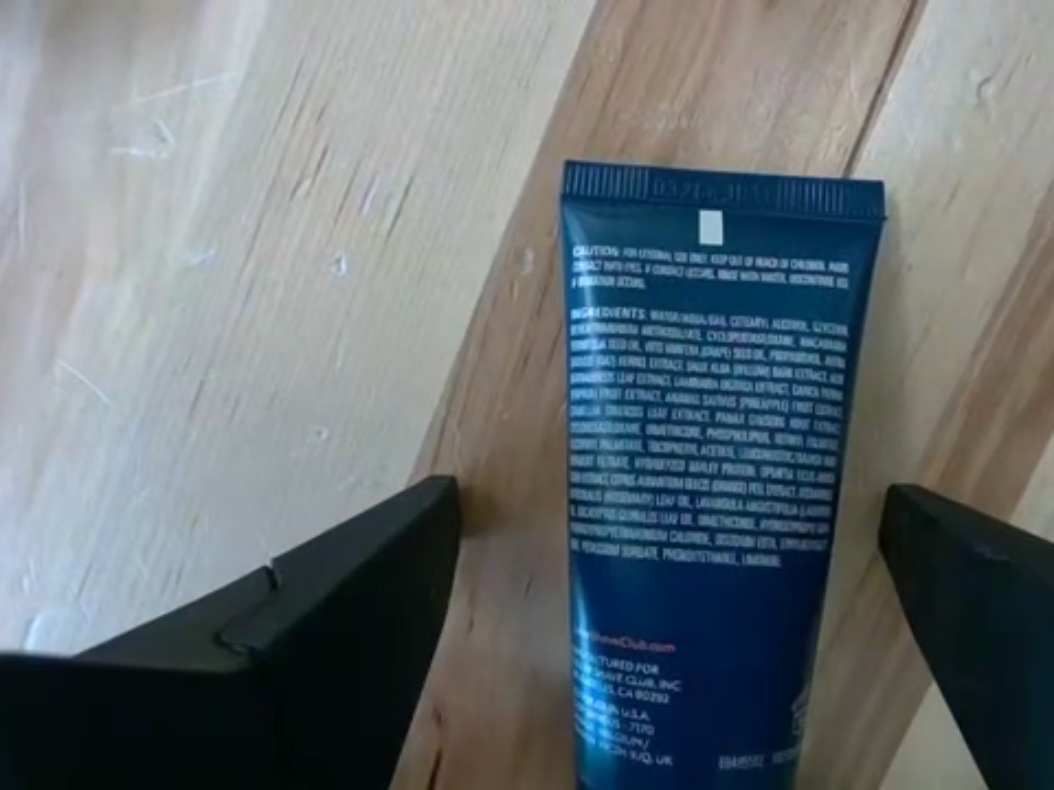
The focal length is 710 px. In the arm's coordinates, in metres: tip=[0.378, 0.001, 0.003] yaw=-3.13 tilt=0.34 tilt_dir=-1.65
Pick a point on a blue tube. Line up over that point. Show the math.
Blue tube: at (716, 260)
Spot straight below the gripper: (675, 524)
Error right in the image ≈ 0.003 m
Error up in the image ≈ 0.038 m
Image right, in the arm's axes = (cos(yaw), sin(yaw)) = (cos(-3.13), sin(-3.13)) = (-1.000, -0.012)
Image up, in the arm's axes = (-sin(yaw), cos(yaw)) = (0.012, -1.000)
Move = error right × image right + error up × image up = 0.003 × (-1.000, -0.012) + 0.038 × (0.012, -1.000) = (-0.003, -0.038) m
Goal = tip + move = (0.378, 0.001) + (-0.003, -0.038) = (0.375, -0.037) m
Distance to move = √((-0.003)² + (-0.038)²) = 0.038 m
Lined up already (within 0.02 m)? 0.038 ≥ 0.02, so no
